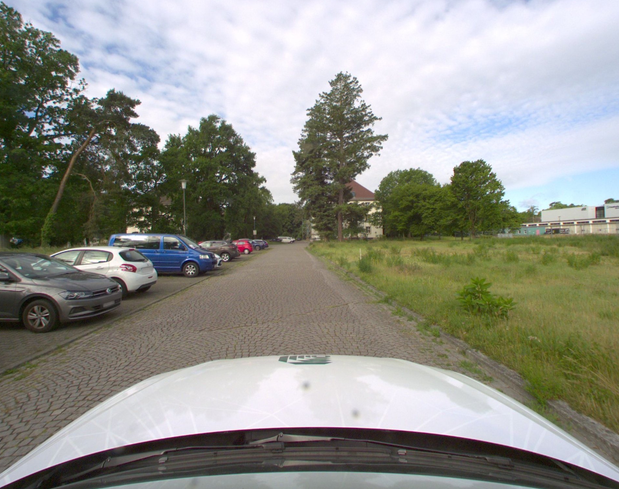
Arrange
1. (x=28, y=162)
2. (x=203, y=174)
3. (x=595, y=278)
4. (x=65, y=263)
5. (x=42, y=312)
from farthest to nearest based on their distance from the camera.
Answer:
(x=203, y=174) → (x=28, y=162) → (x=595, y=278) → (x=65, y=263) → (x=42, y=312)

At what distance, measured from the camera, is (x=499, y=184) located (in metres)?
42.9

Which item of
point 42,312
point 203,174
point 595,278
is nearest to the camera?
point 42,312

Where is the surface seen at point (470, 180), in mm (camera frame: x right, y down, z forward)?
(21403, -8495, 42723)

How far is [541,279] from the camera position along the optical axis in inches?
348

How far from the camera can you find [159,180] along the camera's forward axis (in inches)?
2010

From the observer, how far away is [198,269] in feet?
45.7

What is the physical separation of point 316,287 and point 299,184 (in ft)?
150

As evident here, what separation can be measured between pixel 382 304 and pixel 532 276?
20.8ft

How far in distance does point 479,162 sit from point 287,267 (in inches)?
1528

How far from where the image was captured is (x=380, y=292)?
857 centimetres

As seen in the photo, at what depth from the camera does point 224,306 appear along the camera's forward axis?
7209mm

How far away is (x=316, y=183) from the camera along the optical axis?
179 ft

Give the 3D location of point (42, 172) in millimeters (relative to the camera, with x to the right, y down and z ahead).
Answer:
(-30819, -8245, 35256)

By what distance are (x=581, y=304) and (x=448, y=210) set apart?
4326 cm

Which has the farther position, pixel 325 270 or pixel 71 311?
pixel 325 270

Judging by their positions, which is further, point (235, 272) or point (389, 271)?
point (235, 272)

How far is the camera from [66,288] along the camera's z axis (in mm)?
5827

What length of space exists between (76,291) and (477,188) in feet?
150

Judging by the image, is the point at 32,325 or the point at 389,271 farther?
the point at 389,271

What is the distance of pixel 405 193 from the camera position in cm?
5900

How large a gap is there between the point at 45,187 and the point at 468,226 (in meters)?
52.0

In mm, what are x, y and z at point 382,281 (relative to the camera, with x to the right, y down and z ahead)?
(2159, 1068, 9478)
